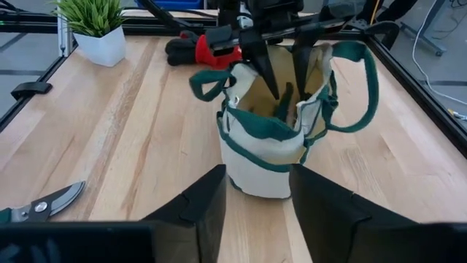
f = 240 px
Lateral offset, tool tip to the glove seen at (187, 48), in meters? left: 0.111
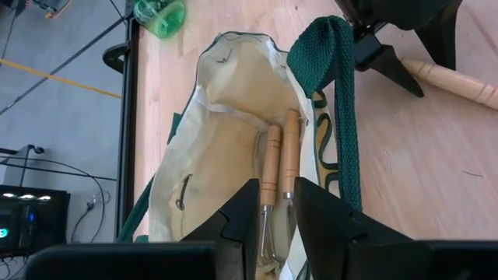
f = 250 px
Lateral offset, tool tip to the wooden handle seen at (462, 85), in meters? right: 0.171
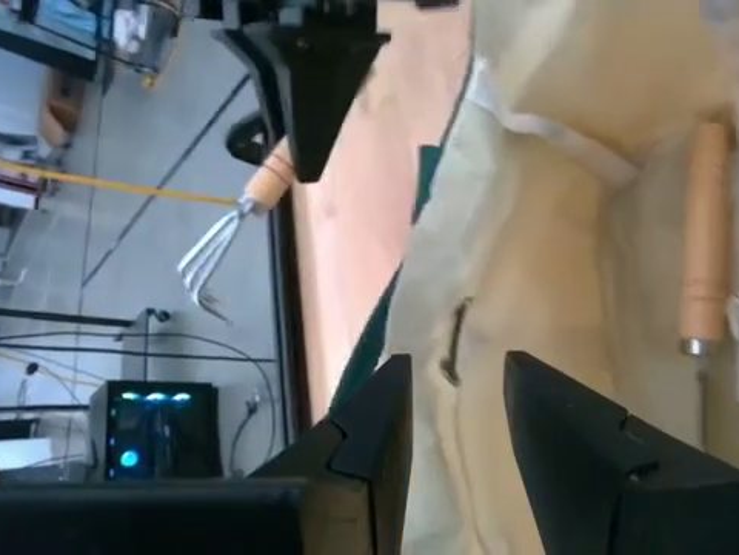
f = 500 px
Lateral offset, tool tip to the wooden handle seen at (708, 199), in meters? right: 0.124
